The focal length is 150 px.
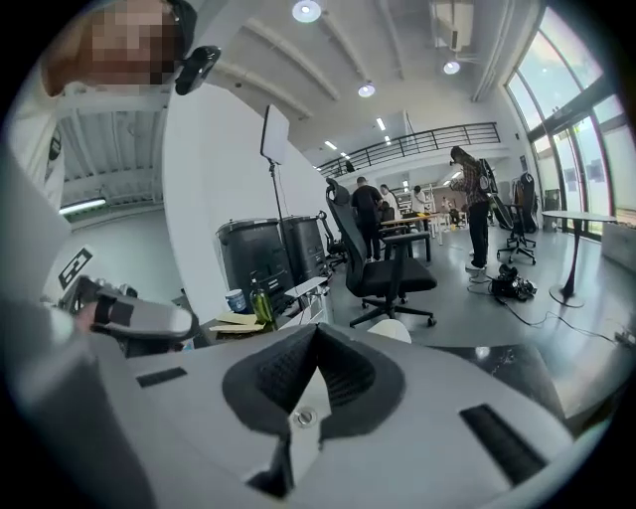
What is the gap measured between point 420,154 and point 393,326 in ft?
18.036

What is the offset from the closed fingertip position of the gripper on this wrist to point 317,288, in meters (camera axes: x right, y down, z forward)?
(0.008, 0.026, 0.221)

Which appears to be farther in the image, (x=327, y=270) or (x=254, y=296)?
(x=327, y=270)

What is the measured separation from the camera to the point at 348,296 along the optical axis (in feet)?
5.626

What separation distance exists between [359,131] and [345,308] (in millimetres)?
5645

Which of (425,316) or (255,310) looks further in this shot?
(425,316)

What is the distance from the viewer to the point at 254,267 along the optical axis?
51.03 inches

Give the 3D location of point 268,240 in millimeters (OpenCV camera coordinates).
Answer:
(-475, -128, 1433)

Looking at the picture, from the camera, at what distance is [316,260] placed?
2.090 meters

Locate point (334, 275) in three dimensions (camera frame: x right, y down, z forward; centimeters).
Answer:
(28.6, 37.9, 246.8)

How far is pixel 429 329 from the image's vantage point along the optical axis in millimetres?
873

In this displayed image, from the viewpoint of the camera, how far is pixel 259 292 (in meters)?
0.488

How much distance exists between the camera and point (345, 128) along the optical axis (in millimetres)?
4307

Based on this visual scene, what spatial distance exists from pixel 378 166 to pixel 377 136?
111.4 centimetres

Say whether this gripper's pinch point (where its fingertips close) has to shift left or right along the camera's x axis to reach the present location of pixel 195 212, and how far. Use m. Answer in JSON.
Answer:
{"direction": "left", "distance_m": 0.798}

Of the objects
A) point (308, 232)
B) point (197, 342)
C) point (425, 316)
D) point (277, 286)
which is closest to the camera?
point (197, 342)

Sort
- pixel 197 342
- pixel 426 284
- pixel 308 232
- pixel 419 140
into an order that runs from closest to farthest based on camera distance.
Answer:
pixel 197 342 → pixel 426 284 → pixel 308 232 → pixel 419 140

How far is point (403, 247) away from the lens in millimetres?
713

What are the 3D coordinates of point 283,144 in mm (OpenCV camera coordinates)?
(-270, -876, 1044)

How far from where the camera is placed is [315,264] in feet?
6.794

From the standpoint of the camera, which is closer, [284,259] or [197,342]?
[197,342]

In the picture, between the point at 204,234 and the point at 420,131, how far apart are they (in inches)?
237.19

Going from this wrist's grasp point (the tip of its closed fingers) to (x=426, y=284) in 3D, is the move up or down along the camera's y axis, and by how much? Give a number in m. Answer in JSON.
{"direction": "down", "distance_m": 0.131}

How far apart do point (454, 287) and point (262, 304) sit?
5.965ft

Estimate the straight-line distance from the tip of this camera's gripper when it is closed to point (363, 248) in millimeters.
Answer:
948

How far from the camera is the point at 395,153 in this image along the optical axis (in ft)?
13.202

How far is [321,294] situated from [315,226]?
1872 mm
